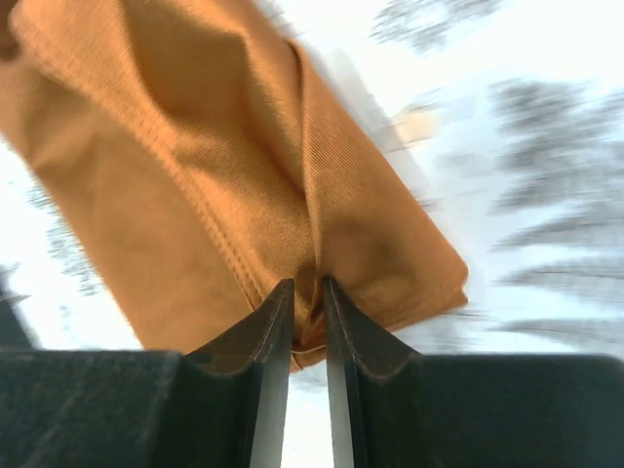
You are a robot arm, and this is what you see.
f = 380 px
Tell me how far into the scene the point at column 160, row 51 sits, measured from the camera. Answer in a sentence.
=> The depth of the point at column 160, row 51 is 14.0 cm.
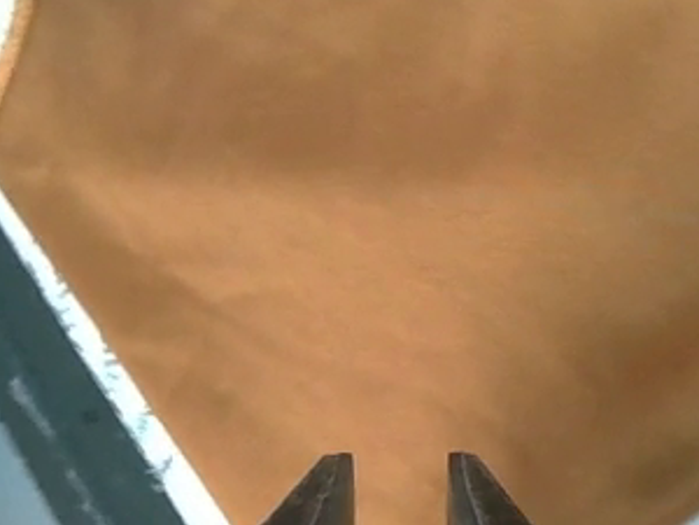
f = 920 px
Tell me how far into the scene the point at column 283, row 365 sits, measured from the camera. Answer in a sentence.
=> The depth of the point at column 283, row 365 is 24.9 cm.
